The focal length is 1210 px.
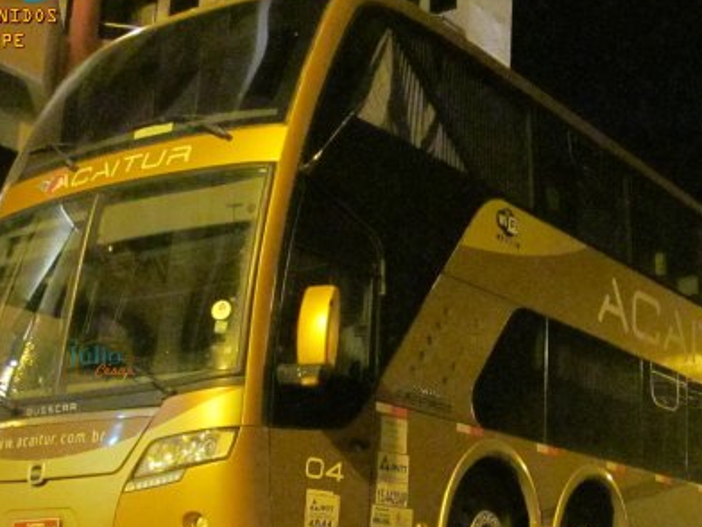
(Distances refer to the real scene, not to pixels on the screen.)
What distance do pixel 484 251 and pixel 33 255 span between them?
3.17 meters

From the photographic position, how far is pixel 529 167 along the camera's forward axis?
9749 mm

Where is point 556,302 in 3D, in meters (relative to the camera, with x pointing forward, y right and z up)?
(9.65, 1.65, -0.31)

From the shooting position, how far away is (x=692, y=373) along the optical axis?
11.7 meters

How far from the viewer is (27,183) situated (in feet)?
29.0

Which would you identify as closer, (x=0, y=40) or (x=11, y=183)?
(x=11, y=183)

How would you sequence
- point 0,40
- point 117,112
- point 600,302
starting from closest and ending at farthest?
1. point 117,112
2. point 600,302
3. point 0,40

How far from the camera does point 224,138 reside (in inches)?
305

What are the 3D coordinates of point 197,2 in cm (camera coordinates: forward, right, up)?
(2184, -271, 462)

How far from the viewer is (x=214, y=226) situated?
297 inches

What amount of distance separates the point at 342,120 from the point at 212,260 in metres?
1.25

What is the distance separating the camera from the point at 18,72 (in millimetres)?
18620

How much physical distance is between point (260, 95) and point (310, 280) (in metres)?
1.30

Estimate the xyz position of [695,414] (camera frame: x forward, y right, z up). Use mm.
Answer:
(11676, 3388, -1486)

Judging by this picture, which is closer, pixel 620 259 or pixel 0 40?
pixel 620 259

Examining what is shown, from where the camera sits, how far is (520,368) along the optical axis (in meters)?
9.17

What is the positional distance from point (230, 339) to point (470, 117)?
305 centimetres

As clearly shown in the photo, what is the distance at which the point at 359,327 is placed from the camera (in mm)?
7698

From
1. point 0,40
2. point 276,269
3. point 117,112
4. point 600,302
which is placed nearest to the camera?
point 276,269

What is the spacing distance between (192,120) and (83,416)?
201 centimetres

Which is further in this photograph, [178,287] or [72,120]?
[72,120]

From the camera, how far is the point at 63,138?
29.3ft

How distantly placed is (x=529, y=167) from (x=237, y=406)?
152 inches
